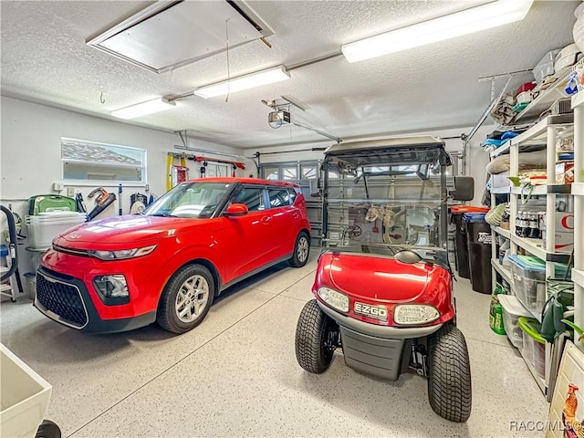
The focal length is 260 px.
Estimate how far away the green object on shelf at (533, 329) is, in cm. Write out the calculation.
Endpoints: (518, 319), (545, 340)
Physical span: about 26.1 cm
Span in the image = sqrt((545 - 518)^2 + (340 - 319)^2) = 34 px
Distance = focal length * physical span / span in the image = 260 * 26.1 / 34 = 199.6 cm
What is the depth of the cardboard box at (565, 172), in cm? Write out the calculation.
Endpoints: (564, 162), (564, 184)
Physical span: about 13.7 cm
Span in the image = 184 - 162 = 22 px
Distance = focal length * physical span / span in the image = 260 * 13.7 / 22 = 161.9 cm
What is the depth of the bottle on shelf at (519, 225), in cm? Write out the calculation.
Endpoints: (519, 211), (520, 237)
Physical span: about 22.4 cm
Span in the image = sqrt((520 - 519)^2 + (237 - 211)^2) = 26 px
Distance = focal length * physical span / span in the image = 260 * 22.4 / 26 = 224.0 cm
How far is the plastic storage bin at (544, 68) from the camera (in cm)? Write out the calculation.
Endpoints: (560, 50), (534, 78)
Physical span: about 35.5 cm
Span in the image = sqrt((560 - 534)^2 + (78 - 50)^2) = 38 px
Distance = focal length * physical span / span in the image = 260 * 35.5 / 38 = 242.9 cm
